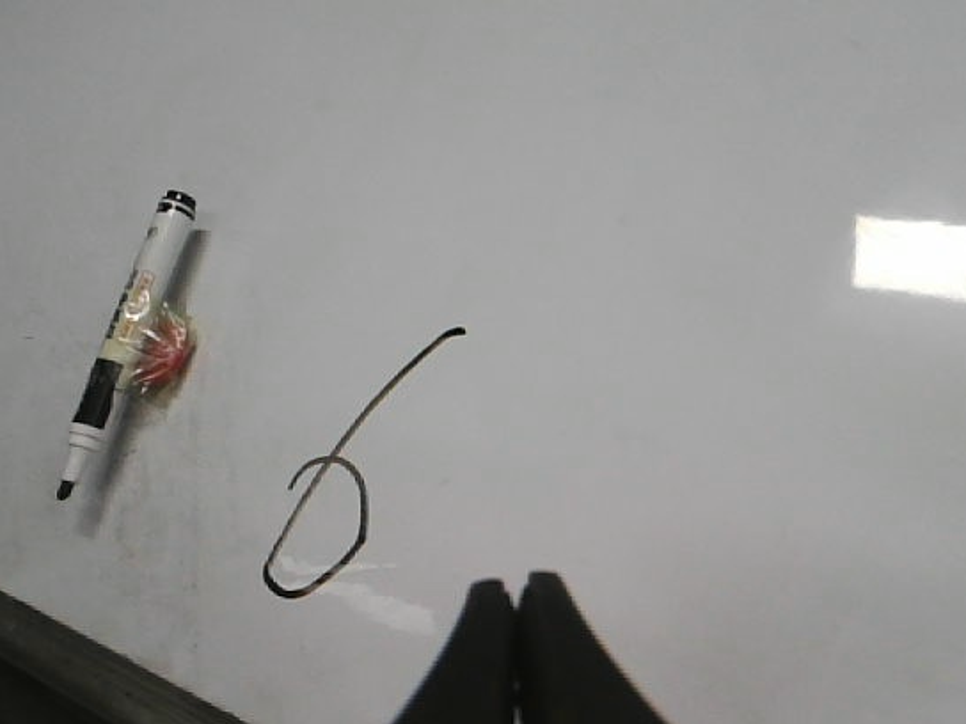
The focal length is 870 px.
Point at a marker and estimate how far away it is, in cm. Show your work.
Pixel: (173, 222)
Endpoints: (60, 499), (184, 192)
Apparent span = √((184 − 60)² + (499 − 192)²) = 331 px
Physical span ≈ 14.4 cm
Distance = focal length × physical span ÷ apparent span = 870 × 14.4 ÷ 331 = 37.8 cm
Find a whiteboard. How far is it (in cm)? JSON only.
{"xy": [796, 480], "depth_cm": 25.6}
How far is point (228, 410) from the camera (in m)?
0.36
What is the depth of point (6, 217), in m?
0.49
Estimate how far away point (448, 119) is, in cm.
37.6
